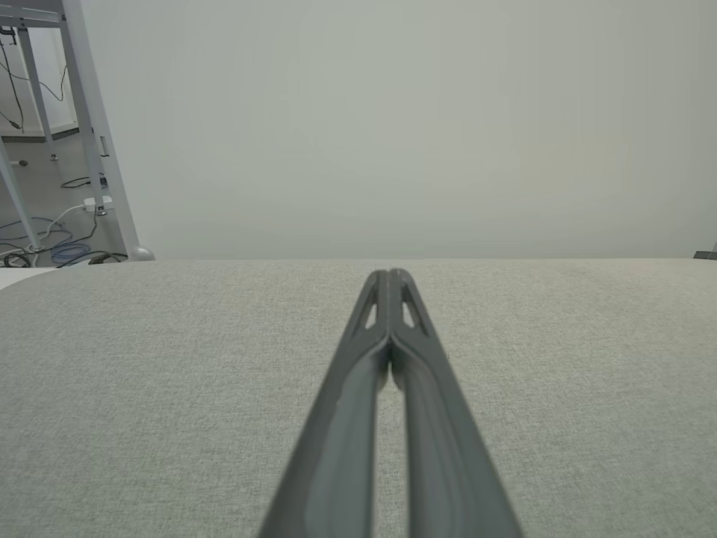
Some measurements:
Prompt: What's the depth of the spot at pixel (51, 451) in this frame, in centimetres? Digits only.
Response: 23

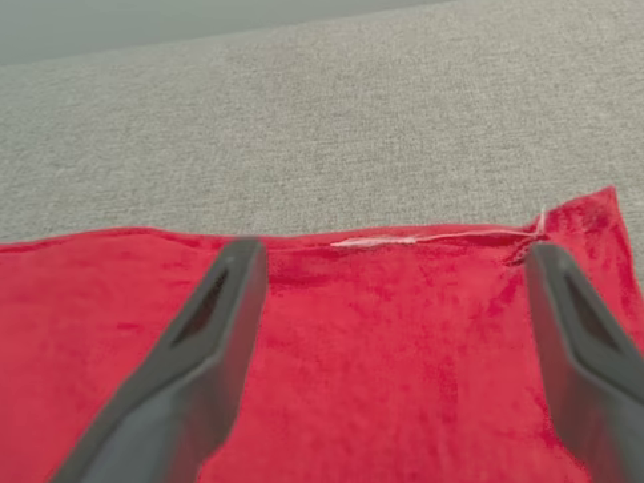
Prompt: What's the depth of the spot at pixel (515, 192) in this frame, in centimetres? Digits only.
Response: 22

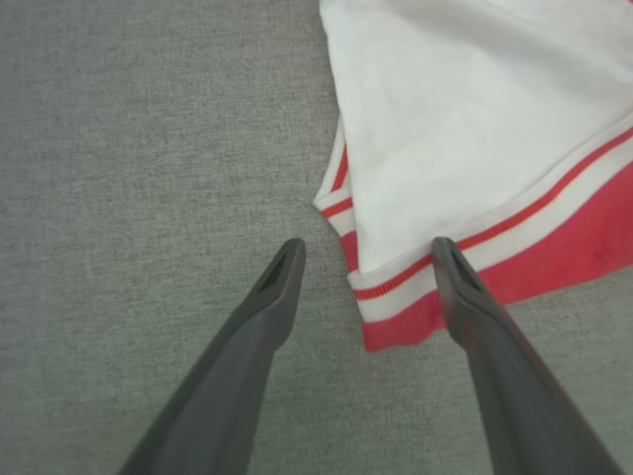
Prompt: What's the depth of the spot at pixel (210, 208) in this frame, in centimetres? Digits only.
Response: 13

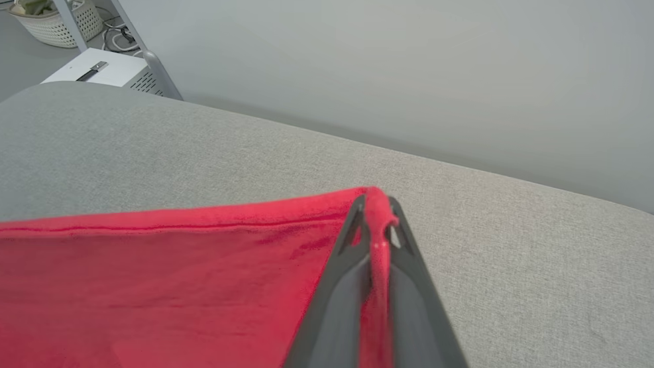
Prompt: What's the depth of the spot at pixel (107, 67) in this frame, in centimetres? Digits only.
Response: 98

